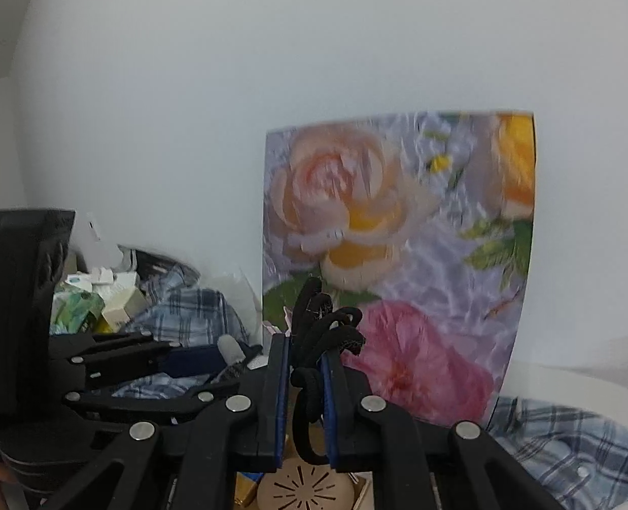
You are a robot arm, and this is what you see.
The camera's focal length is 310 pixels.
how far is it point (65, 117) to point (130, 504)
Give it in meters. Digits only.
1.234
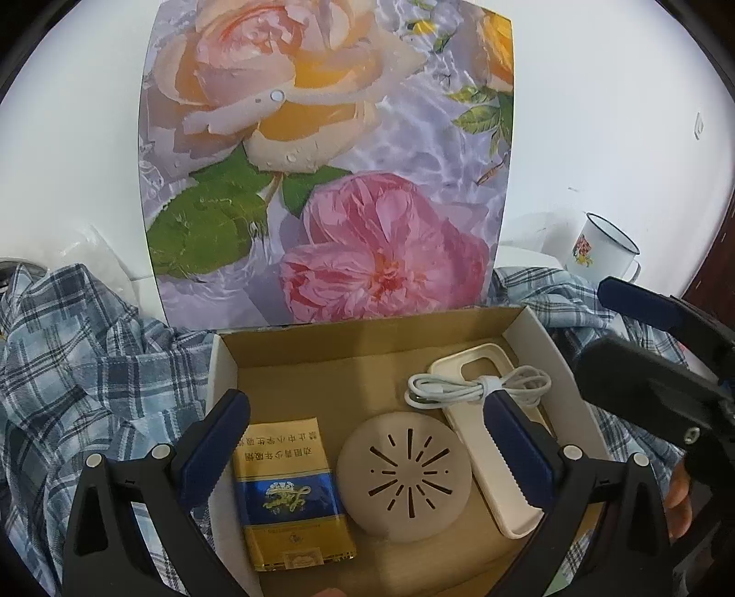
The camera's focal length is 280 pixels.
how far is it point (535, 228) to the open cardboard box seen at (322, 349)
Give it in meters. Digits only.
0.395
